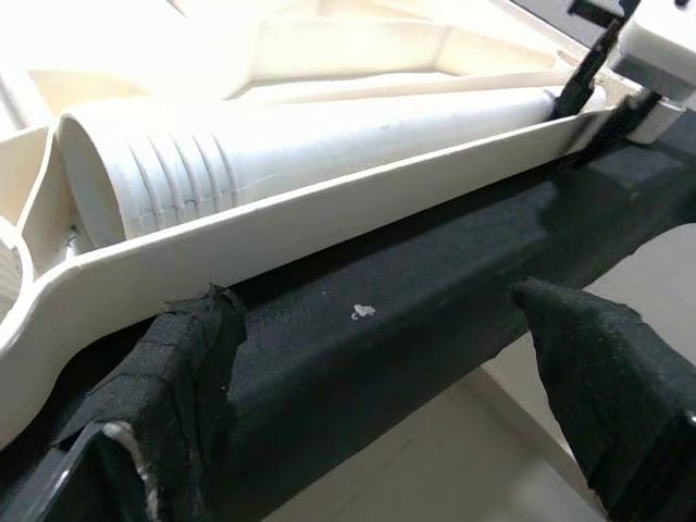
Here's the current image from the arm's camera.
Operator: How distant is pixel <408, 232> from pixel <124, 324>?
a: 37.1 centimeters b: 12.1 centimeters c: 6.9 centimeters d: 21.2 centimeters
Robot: b
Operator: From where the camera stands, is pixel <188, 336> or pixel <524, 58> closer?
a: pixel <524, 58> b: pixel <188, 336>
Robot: b
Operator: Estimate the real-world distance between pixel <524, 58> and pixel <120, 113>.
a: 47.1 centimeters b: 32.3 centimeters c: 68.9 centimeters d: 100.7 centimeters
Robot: b
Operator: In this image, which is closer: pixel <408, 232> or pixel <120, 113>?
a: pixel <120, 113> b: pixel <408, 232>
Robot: a
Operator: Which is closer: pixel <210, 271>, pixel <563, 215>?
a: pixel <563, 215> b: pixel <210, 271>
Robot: b
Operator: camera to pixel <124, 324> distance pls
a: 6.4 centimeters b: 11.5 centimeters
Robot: b
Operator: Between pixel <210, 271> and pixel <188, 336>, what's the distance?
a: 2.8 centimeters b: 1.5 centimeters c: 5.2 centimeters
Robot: c
